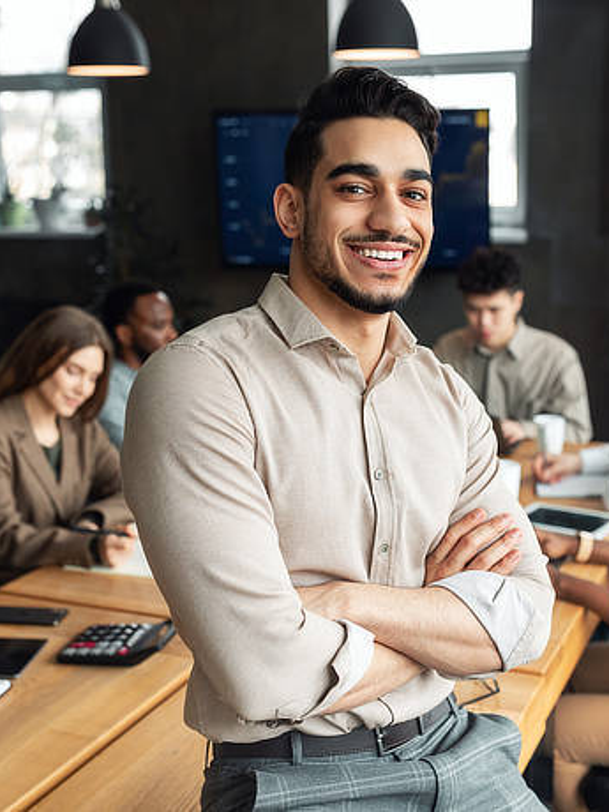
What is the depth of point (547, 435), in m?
3.076
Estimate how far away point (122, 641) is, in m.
1.799
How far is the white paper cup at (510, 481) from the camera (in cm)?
256.1
